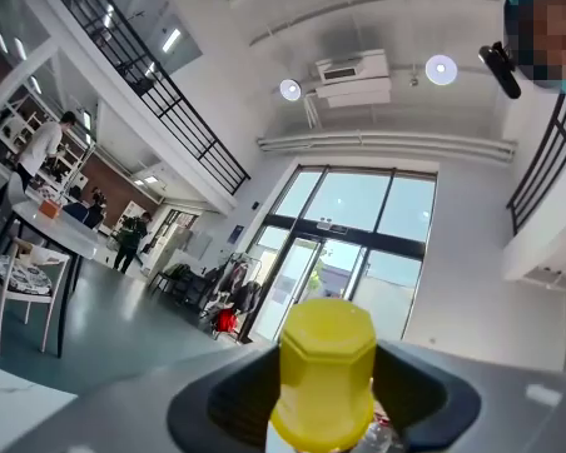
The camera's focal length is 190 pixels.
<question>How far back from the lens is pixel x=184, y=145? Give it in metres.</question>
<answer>4.183 m</answer>
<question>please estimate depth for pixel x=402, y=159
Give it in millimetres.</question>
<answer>3405 mm</answer>
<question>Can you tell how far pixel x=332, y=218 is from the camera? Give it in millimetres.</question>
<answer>3776 mm</answer>
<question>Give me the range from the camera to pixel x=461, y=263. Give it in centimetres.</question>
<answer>188.9 cm</answer>
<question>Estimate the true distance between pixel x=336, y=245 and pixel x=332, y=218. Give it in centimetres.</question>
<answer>64.9 cm</answer>
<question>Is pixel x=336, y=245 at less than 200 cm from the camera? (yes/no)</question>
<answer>no</answer>
